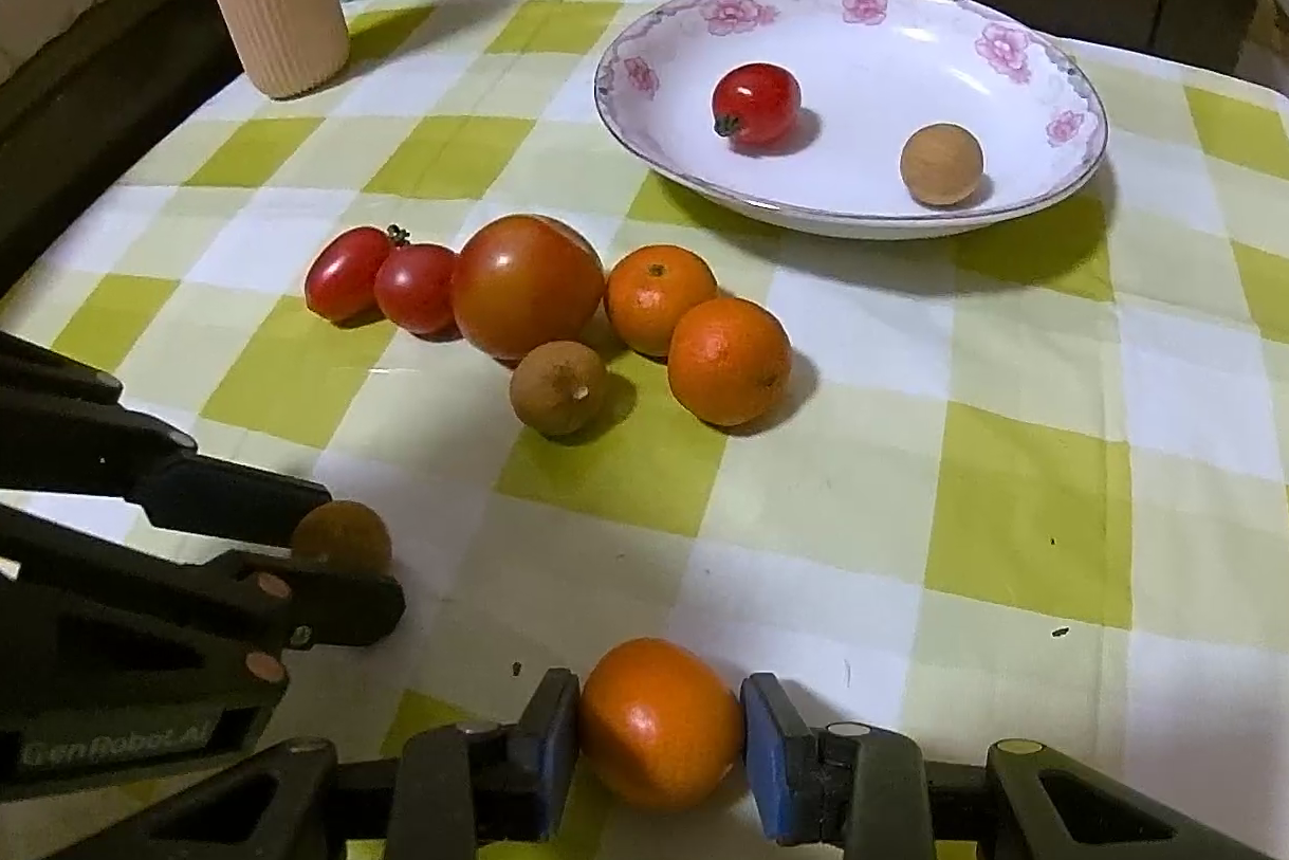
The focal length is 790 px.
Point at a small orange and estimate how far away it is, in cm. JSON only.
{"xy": [658, 721], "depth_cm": 12.9}
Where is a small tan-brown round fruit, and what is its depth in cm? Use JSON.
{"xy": [557, 387], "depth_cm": 19.9}
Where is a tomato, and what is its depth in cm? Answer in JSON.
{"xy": [757, 101], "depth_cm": 24.4}
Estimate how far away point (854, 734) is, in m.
0.100
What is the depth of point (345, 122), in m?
0.311
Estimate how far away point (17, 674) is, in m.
0.072
